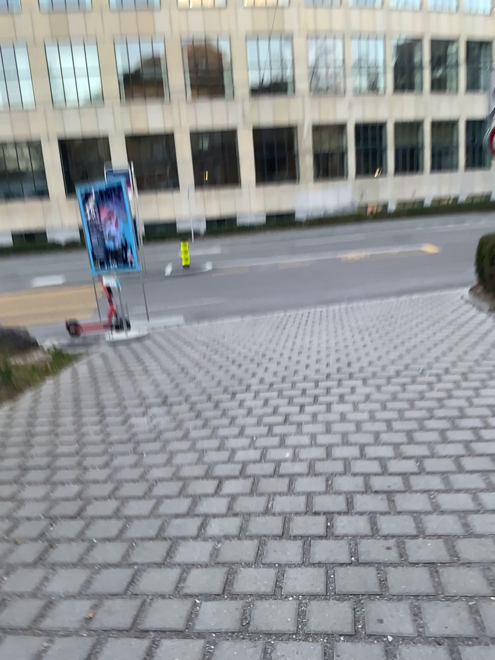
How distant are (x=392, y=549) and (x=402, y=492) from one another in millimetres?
487

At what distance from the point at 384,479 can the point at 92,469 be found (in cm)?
172

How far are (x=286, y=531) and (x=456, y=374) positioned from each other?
2547mm

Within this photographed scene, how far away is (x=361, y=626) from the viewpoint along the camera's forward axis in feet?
6.10

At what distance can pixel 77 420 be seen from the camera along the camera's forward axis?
4281mm

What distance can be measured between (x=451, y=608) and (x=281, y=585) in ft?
2.01

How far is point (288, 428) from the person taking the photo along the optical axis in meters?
3.72

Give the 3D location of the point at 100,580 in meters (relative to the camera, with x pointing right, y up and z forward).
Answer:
(-0.60, -1.06, 2.26)

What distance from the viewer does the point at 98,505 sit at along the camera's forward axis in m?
2.89

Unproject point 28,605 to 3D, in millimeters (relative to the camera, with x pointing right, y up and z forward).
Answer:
(-853, -1108, 2158)

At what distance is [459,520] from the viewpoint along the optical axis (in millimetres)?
2438

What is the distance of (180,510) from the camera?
2760 millimetres

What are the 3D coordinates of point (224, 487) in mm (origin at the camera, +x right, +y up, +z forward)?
(-119, -885, 2967)

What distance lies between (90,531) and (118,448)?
40.2 inches

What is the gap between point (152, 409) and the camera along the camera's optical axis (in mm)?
4387

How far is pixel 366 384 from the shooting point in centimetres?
446

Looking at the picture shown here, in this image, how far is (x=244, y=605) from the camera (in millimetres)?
2023
